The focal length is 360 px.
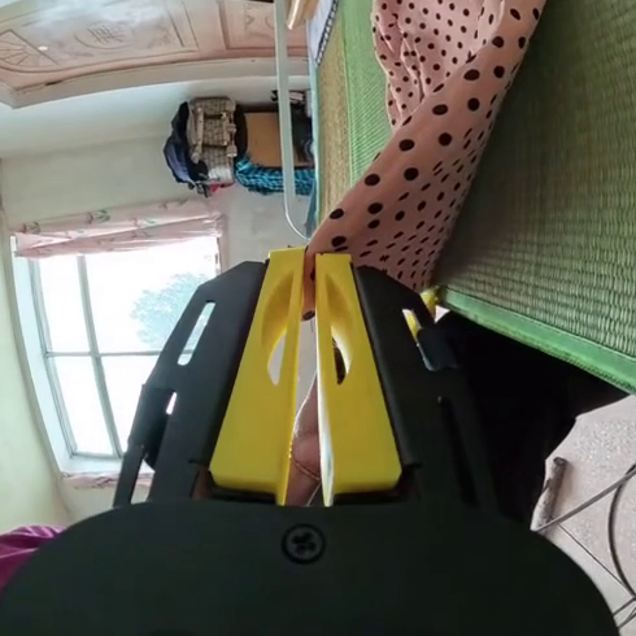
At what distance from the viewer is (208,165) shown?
2280mm

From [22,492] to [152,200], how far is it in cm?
363.7

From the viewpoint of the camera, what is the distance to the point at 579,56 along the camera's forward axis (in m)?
0.155

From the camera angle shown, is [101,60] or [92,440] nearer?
[101,60]

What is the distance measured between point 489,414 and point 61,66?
2.579 metres

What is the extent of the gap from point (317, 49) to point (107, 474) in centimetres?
481.5

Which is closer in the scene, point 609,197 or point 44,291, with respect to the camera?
point 609,197

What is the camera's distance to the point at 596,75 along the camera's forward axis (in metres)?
0.151

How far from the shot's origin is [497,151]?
25.4 centimetres

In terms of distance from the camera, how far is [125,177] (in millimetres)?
2911

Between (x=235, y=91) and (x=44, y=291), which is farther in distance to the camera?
(x=44, y=291)

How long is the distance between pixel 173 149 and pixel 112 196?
3.802 ft

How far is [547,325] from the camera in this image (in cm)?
23.7

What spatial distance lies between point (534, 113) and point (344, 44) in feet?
1.976

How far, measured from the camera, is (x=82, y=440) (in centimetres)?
400.8

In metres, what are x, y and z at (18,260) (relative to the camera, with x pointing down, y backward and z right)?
(-0.499, -3.023, -3.154)

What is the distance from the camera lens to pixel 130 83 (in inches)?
70.63

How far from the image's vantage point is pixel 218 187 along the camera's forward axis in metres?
3.027

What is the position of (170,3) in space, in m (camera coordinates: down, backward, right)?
(-1.379, -1.144, -0.664)

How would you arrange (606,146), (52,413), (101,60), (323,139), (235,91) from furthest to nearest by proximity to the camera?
1. (52,413)
2. (235,91)
3. (101,60)
4. (323,139)
5. (606,146)

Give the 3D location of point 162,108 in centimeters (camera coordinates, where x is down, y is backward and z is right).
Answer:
(-153.7, -227.1, -117.1)

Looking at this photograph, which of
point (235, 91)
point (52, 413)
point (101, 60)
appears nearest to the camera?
point (101, 60)

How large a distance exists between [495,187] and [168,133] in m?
3.339
